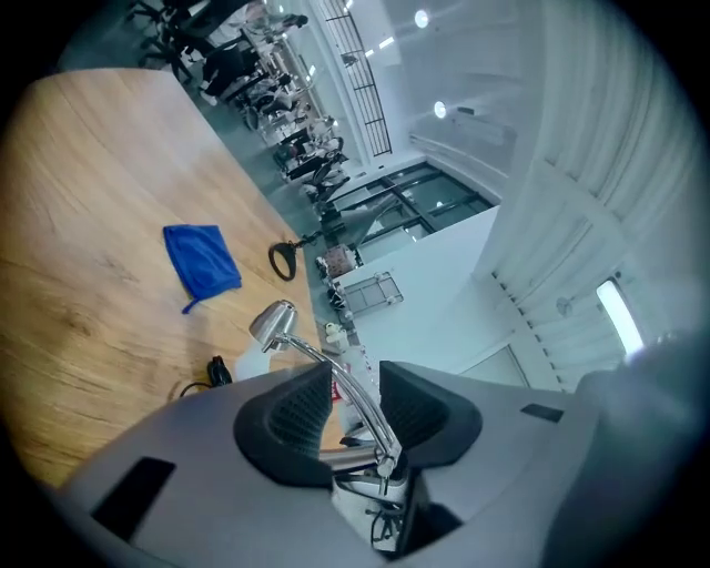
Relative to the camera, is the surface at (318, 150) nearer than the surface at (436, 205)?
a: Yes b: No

a

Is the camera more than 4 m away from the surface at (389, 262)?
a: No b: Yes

a

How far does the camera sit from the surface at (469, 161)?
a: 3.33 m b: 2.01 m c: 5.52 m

a

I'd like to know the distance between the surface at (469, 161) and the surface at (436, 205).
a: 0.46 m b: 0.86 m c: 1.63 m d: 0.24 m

c

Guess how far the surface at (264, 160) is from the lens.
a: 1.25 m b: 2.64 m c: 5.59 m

b

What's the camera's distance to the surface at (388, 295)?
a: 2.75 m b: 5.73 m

a

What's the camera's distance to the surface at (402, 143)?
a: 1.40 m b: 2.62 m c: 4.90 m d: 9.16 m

c

